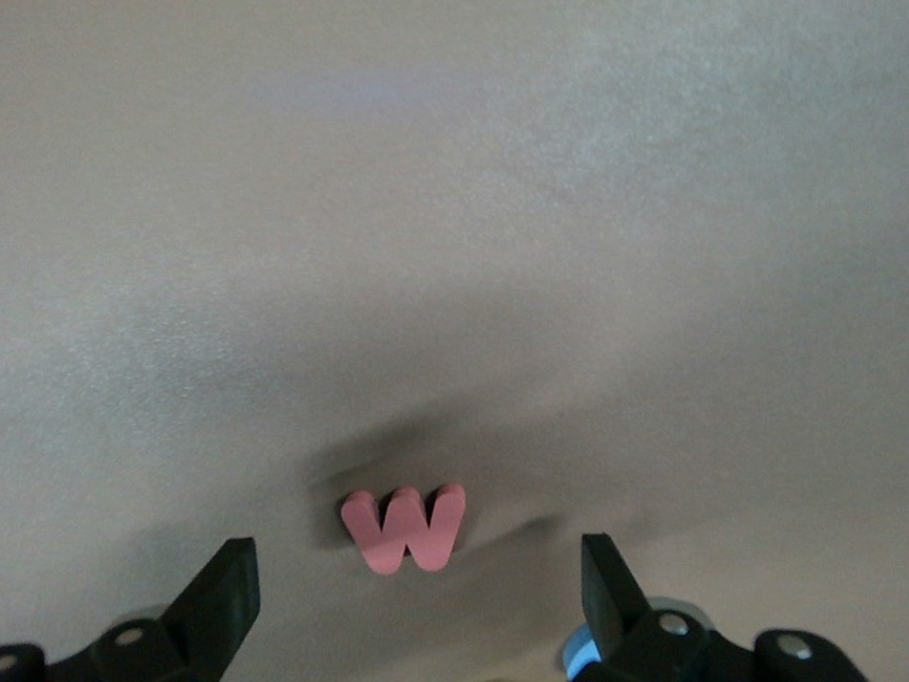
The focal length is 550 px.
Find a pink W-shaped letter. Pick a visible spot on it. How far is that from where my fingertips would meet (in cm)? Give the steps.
Where the fingertips would meet: at (421, 543), depth ≈ 16.4 cm
Pink W-shaped letter: at (405, 529), depth ≈ 16.0 cm
Ahead = object depth − fingertip depth = 16.0 − 16.4 = -0.4 cm
Right of the fingertips ≈ -0.4 cm
Down from the fingertips ≈ -0.6 cm
Distance = √(ahead² + right² + down²) = √((-0.4)² + (-0.4)² + (-0.6)²) = 0.8 cm
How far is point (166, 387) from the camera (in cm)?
16.2
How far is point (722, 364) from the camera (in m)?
0.16
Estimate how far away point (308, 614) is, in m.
0.17
